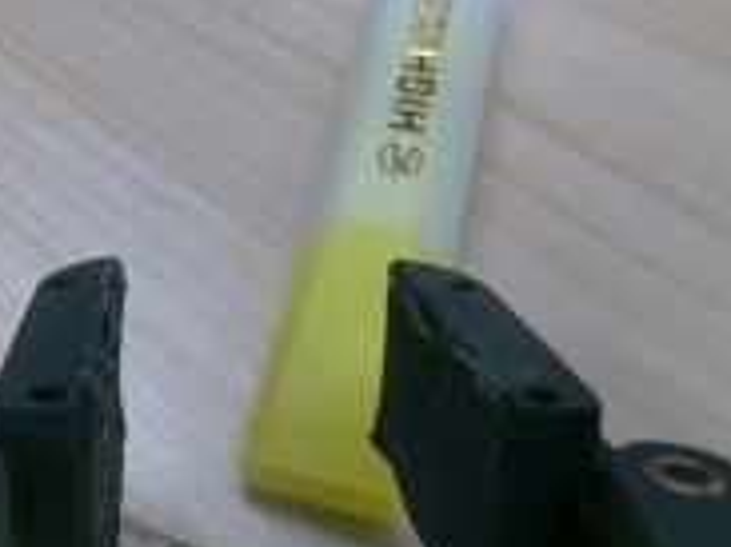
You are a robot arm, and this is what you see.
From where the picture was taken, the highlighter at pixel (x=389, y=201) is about 14.3 cm away.
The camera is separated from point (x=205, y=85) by 17.6 cm.
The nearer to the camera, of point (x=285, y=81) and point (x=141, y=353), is point (x=141, y=353).
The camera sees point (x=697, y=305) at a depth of 15.4 cm.
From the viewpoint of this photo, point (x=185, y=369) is 14.0 cm away.
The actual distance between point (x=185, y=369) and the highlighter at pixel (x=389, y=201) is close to 4.3 cm.
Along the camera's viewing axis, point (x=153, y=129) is 16.8 cm out.
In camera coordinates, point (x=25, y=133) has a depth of 16.6 cm.
